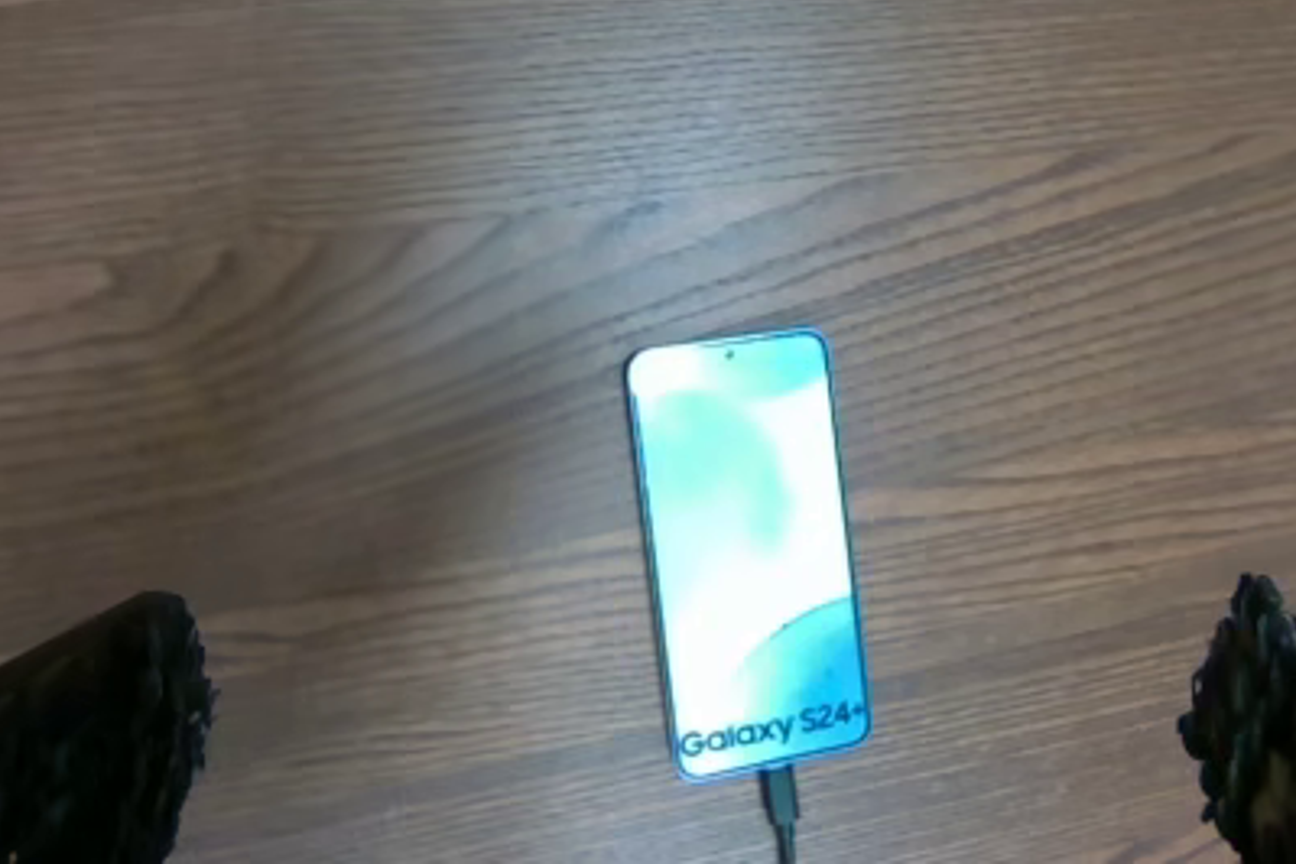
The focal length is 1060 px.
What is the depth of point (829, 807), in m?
0.403
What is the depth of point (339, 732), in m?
0.366
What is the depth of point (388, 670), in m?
0.370
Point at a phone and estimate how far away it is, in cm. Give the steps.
Location: (758, 615)
Edges: (725, 340), (774, 763)
Apparent span = √((774 - 725)² + (763 - 340)²) = 426 px
True span ≈ 15.7 cm
Distance = focal length · true span / apparent span = 1060 · 15.7 / 426 = 39.1 cm
